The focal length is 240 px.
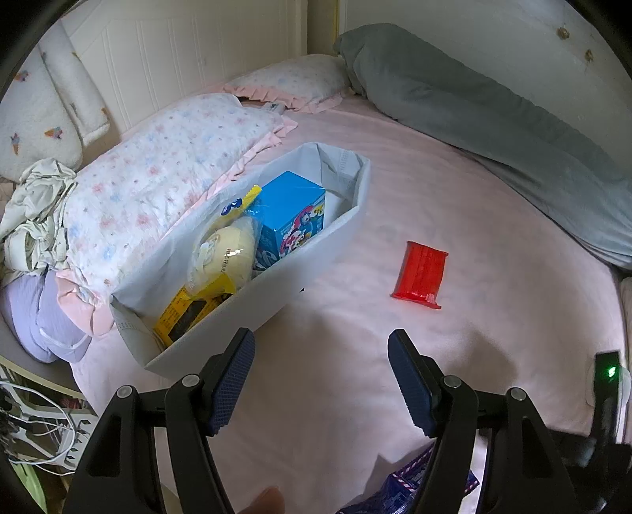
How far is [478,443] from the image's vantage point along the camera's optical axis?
0.181 metres

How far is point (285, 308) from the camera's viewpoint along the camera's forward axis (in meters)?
0.283

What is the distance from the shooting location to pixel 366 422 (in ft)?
0.694

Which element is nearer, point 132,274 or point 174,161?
point 132,274

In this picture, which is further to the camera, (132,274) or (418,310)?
(418,310)

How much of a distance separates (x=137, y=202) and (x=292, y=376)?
37.3 cm

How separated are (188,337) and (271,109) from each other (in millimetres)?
659

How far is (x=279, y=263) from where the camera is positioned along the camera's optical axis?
20.4 centimetres

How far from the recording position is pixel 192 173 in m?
0.371

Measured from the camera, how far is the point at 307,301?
0.946 feet

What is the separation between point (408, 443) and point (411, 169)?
478 mm

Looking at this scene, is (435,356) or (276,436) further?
(435,356)

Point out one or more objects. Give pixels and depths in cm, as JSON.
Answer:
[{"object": "red packet", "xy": [420, 274], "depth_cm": 30.1}, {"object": "blue carton", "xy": [294, 216], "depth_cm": 23.5}, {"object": "white box", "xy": [316, 256], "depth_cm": 23.6}, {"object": "yellow bag", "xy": [223, 253], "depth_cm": 18.6}]

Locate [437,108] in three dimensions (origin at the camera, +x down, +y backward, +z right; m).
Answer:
(-0.435, -0.495, 0.315)

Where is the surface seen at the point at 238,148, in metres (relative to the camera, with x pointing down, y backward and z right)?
(-0.249, -0.433, -0.167)

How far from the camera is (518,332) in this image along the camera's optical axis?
0.259 m

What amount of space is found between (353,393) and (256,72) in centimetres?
96.7

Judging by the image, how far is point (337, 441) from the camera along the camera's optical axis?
200mm
